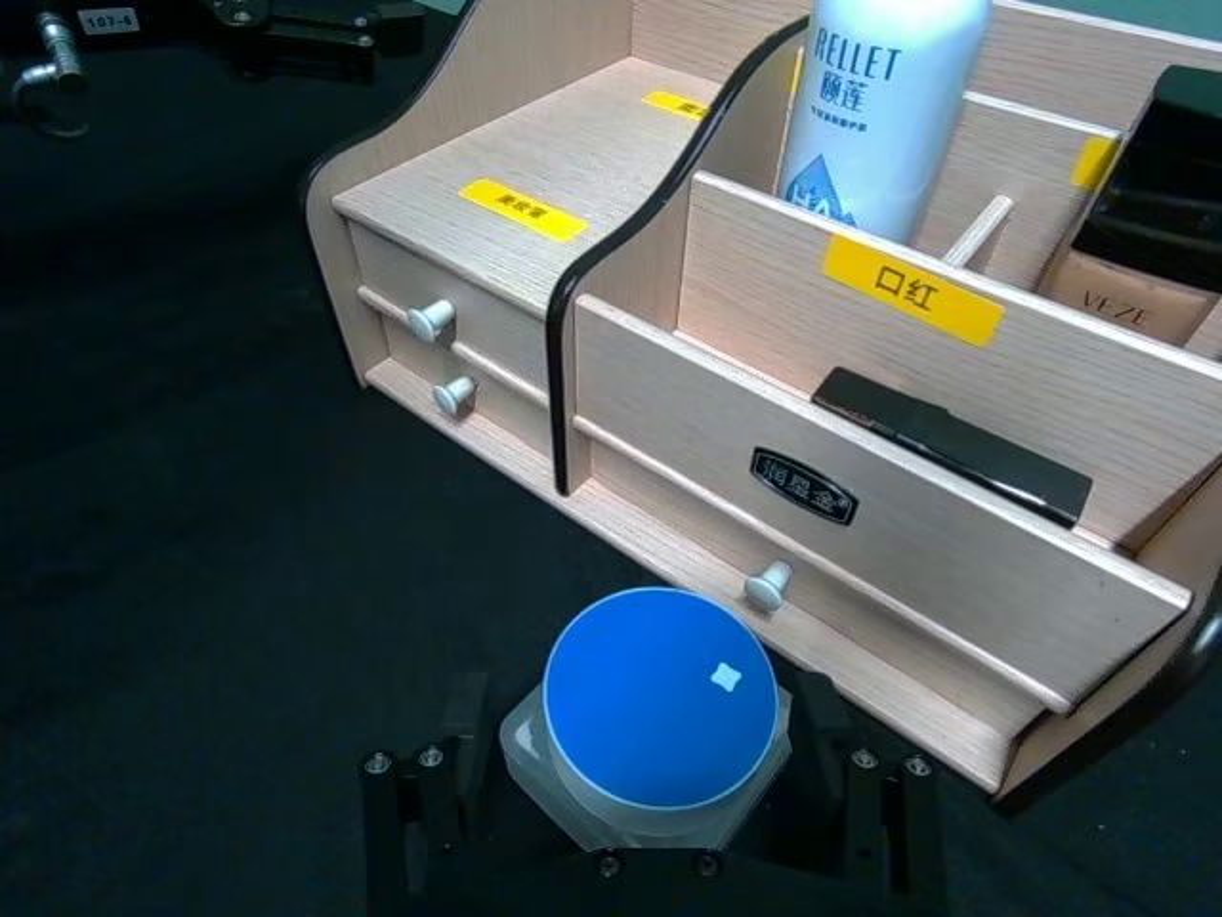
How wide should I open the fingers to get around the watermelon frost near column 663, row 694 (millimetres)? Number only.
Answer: 57
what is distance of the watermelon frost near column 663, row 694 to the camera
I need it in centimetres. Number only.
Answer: 17
